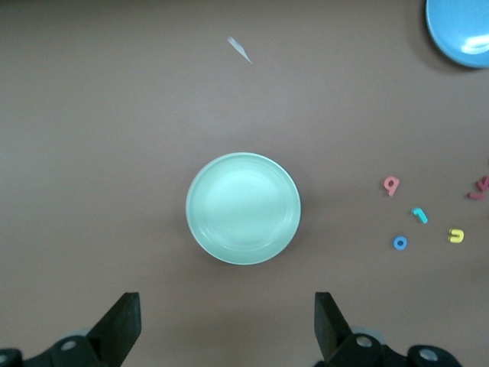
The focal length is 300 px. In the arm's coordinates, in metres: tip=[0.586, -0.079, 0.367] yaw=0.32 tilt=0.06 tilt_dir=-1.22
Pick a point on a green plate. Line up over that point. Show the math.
Green plate: pixel (243, 202)
Spot straight below the gripper: (240, 191)
Offset right in the picture ≈ 0.004 m
Offset up in the picture ≈ -0.020 m
Picture right, in the arm's axes = (cos(yaw), sin(yaw)) = (cos(0.32), sin(0.32)) = (0.949, 0.315)
Picture up, in the arm's axes = (-sin(yaw), cos(yaw)) = (-0.315, 0.949)
Move = offset right × picture right + offset up × picture up = 0.004 × (0.949, 0.315) + (-0.020) × (-0.315, 0.949) = (0.010, -0.018) m
Target = tip + move = (0.586, -0.079) + (0.010, -0.018) = (0.596, -0.097) m
Distance to move = √(0.010² + (-0.018)²) = 0.021 m
Lined up before the move (within 0.02 m)? 0.021 ≥ 0.02, so no
